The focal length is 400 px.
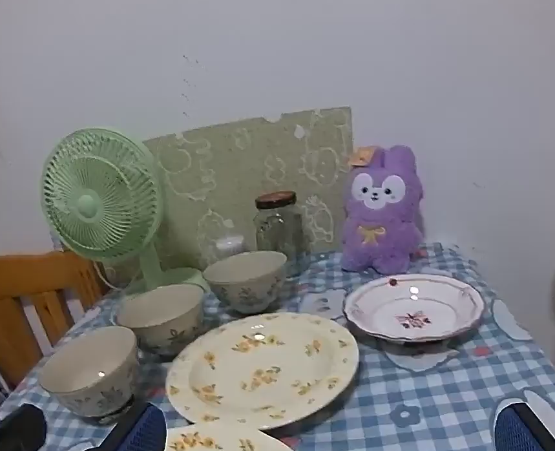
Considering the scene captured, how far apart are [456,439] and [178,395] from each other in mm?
268

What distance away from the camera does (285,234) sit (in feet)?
2.20

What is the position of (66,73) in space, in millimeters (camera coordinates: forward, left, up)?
(720, 450, 337)

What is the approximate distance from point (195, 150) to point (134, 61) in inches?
8.97

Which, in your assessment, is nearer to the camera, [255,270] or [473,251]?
[255,270]

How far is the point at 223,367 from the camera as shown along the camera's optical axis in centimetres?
43.5

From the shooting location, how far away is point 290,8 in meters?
0.66

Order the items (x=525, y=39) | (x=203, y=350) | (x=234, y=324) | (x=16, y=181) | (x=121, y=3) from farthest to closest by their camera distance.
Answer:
(x=16, y=181)
(x=121, y=3)
(x=525, y=39)
(x=234, y=324)
(x=203, y=350)

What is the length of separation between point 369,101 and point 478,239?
0.35m

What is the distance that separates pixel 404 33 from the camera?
0.65m

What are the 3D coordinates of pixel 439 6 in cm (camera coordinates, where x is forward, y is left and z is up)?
(62.3, -28.1, 42.5)

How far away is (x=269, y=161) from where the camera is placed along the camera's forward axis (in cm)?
73.7

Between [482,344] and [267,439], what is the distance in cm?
27.6

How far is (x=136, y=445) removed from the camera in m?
0.09

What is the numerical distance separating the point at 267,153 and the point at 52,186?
38.5cm

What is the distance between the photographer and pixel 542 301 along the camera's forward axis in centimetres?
74.3

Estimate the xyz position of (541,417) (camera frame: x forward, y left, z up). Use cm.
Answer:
(26.4, -23.3, -16.4)

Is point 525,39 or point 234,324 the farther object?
point 525,39

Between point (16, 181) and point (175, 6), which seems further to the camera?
point (16, 181)

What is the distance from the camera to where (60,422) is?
0.38m

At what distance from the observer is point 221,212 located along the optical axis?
771 millimetres

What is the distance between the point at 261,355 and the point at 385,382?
6.01 inches

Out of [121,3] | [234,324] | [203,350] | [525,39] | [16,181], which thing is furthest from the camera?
[16,181]
